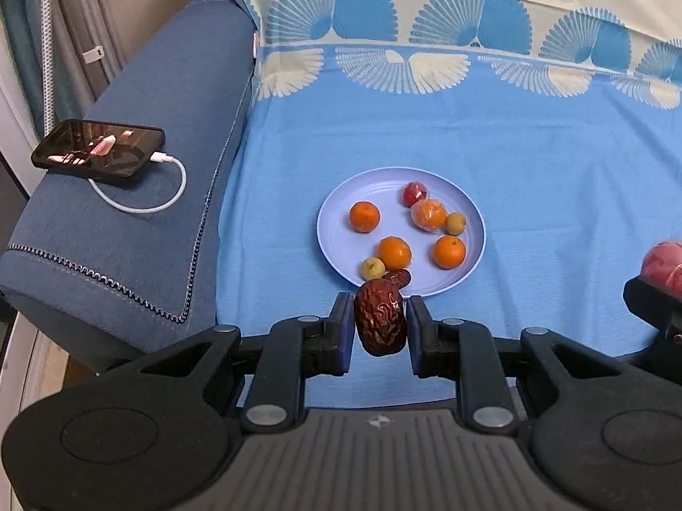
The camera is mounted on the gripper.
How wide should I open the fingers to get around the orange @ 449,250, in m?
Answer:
approximately 0.038 m
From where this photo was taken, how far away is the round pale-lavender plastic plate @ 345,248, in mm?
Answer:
approximately 444 mm
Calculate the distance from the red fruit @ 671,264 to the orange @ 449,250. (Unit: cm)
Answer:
approximately 29.5 cm
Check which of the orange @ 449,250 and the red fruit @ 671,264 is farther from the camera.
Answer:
the orange
